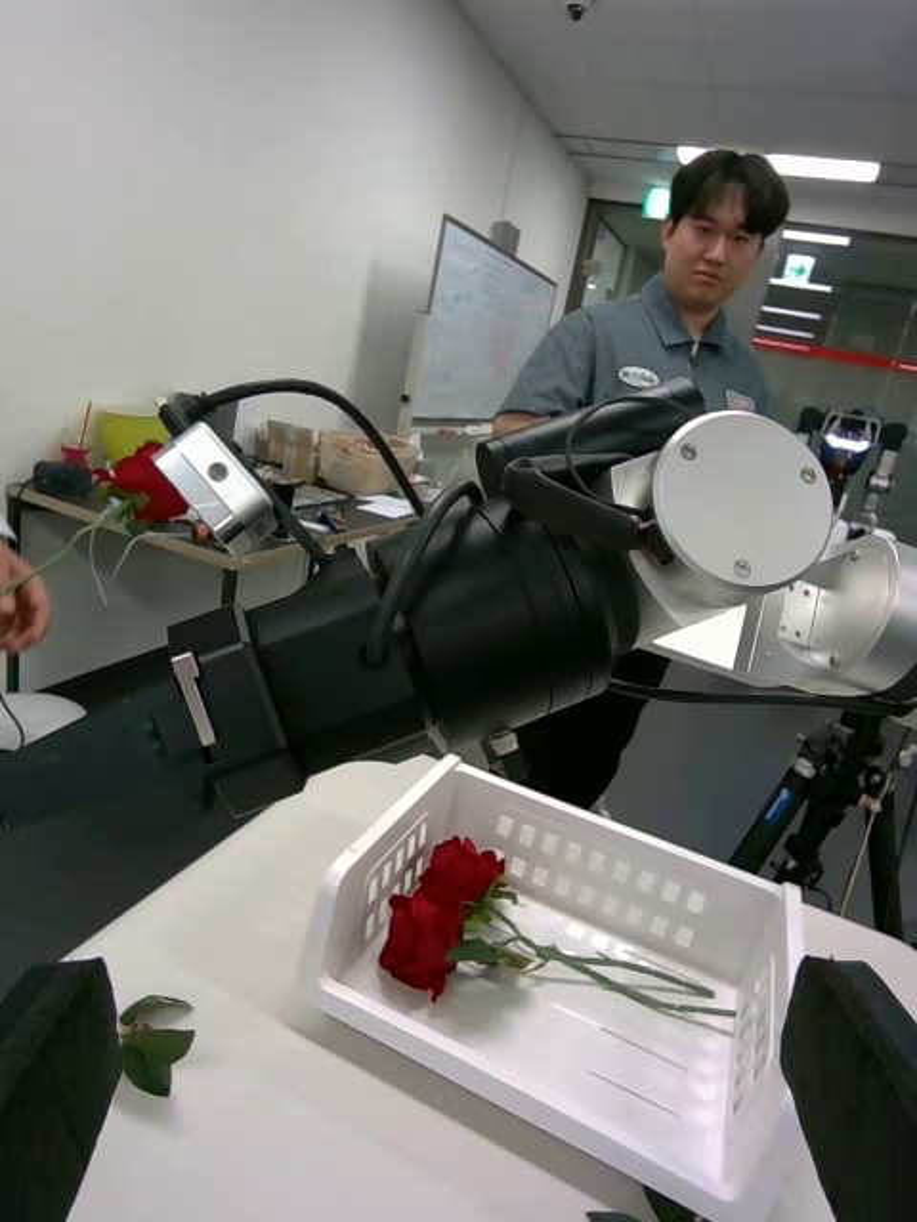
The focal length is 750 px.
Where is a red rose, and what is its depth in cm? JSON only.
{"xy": [419, 944], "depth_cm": 61.1}
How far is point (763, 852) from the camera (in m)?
1.160
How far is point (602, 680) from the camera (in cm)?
27.8
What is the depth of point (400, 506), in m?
2.756
